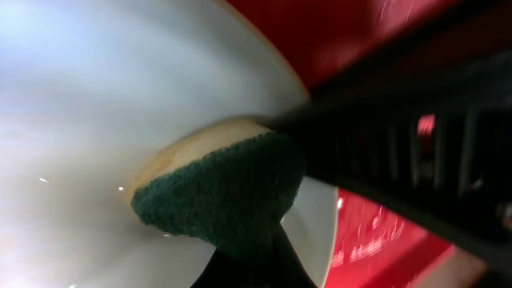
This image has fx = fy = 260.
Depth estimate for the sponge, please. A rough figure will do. 71 millimetres.
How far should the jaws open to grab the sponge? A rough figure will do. 40 millimetres.
